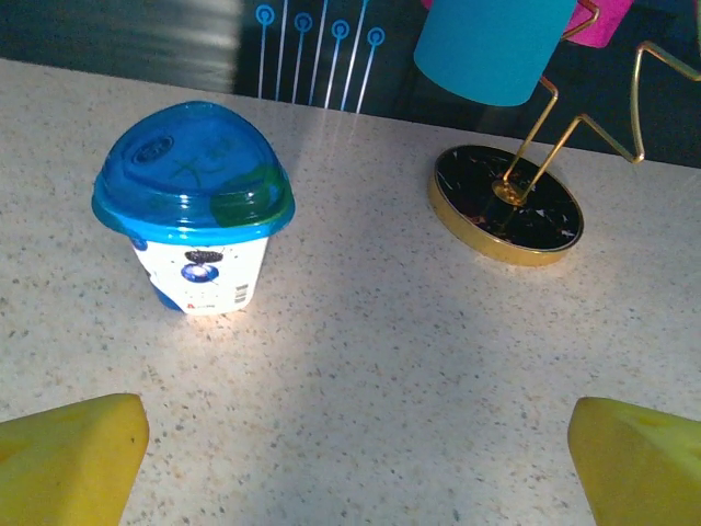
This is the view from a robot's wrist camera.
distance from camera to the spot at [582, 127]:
52 cm
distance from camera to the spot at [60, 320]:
26 cm
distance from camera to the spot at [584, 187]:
49 cm
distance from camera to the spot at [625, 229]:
45 cm
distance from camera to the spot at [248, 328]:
28 cm
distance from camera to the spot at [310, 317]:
30 cm
